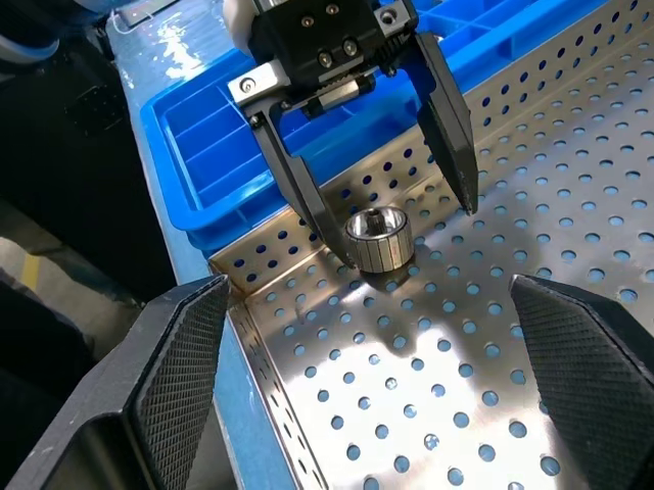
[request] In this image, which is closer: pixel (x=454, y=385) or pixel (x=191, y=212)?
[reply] Pixel (x=454, y=385)
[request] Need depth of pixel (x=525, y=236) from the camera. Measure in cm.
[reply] Approx. 20.6 cm
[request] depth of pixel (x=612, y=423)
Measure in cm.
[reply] Approx. 6.7 cm
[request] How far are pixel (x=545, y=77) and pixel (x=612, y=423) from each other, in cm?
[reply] Approx. 25.3 cm
